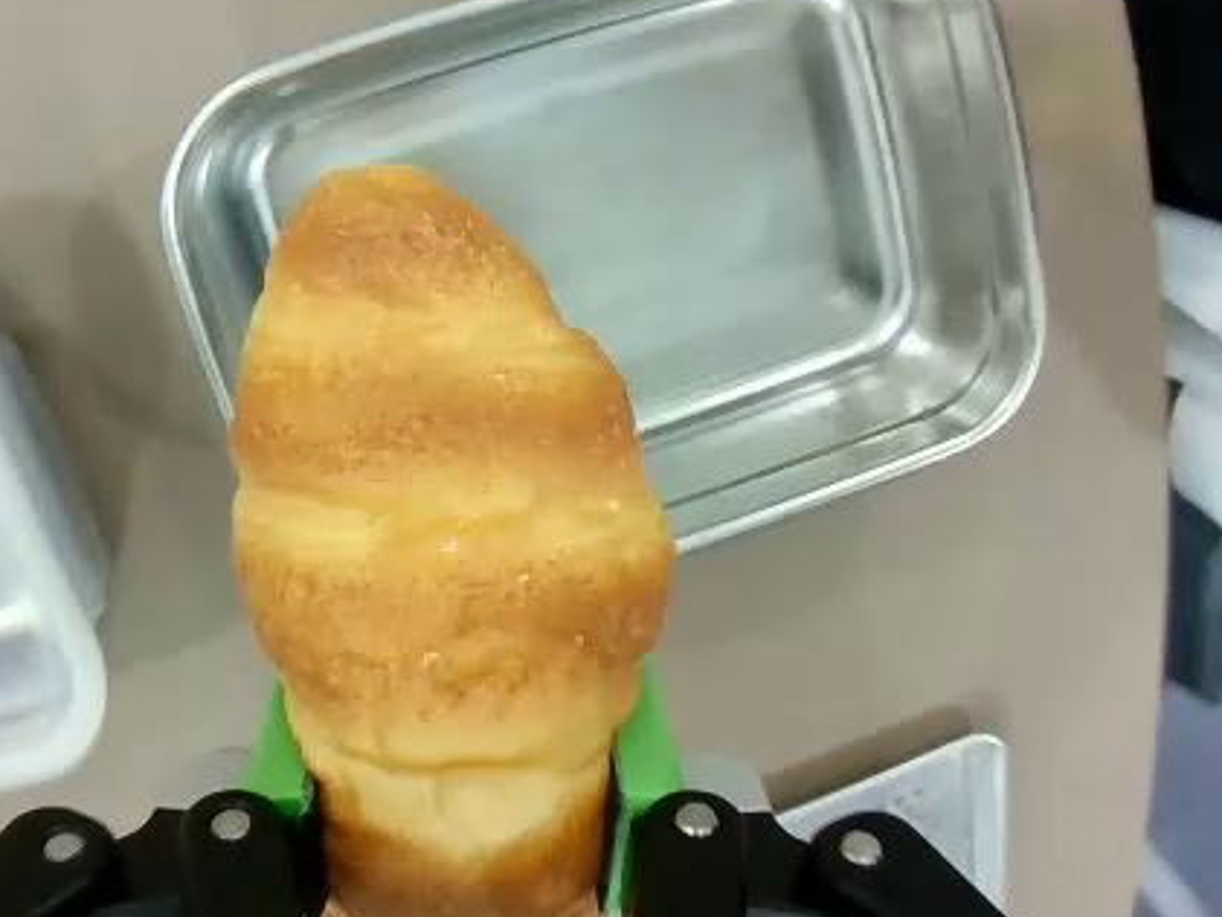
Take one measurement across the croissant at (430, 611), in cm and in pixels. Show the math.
Actual span ≈ 4.6 cm
Endpoints: (252, 614), (667, 608)
Span in pixels = √((667 - 252)² + (614 - 608)²) = 415 px
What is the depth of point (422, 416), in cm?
10.7
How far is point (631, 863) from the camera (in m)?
0.10
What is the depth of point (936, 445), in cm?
23.3
